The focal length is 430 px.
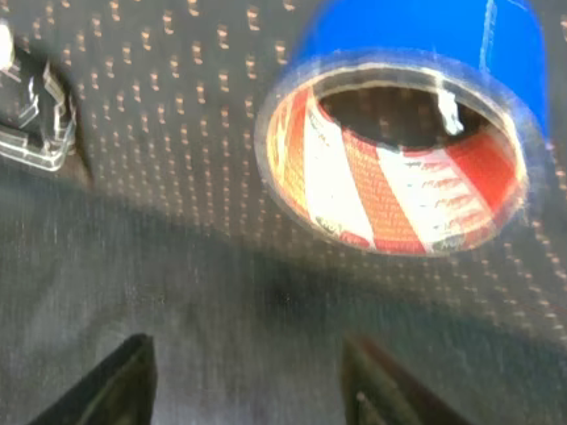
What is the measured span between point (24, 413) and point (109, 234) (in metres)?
0.145

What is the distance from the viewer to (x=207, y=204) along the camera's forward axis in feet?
0.924

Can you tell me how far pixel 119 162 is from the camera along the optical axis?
27.1 cm

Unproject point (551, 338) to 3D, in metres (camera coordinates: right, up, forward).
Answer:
(0.173, -0.082, 0.294)

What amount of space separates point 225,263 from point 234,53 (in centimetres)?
20.5

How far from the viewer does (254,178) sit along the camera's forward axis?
0.798 feet

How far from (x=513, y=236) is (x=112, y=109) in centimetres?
21.7

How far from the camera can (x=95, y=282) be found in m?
0.337

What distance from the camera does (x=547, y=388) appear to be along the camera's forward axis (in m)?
0.317

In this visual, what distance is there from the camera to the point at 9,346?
1.023 ft

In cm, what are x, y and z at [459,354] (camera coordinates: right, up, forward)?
(12.7, -10.3, 32.5)

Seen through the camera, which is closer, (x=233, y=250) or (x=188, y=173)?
(x=188, y=173)

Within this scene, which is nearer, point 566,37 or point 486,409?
point 566,37

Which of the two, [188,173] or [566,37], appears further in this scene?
[188,173]

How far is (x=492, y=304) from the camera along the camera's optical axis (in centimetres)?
27.9

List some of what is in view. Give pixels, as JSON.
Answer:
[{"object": "blue tape roll", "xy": [408, 125]}]

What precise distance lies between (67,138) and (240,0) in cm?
16.7

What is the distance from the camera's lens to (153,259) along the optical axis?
13.63 inches
